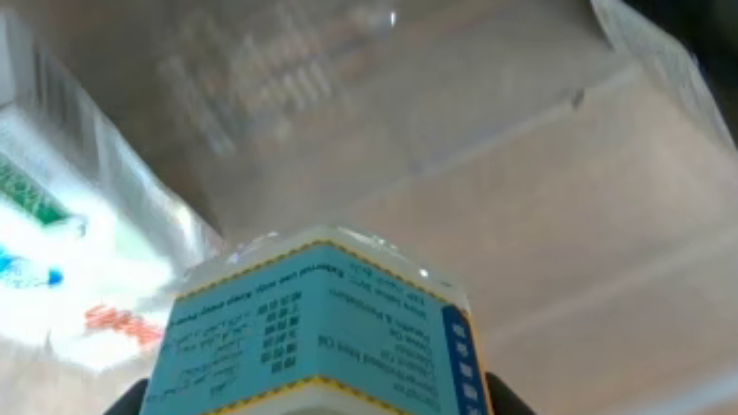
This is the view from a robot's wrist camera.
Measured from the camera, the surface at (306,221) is 0.224 m away.
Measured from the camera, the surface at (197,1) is 0.179 m away.
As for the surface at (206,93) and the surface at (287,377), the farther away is the surface at (206,93).
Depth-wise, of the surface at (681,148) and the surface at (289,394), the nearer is the surface at (289,394).
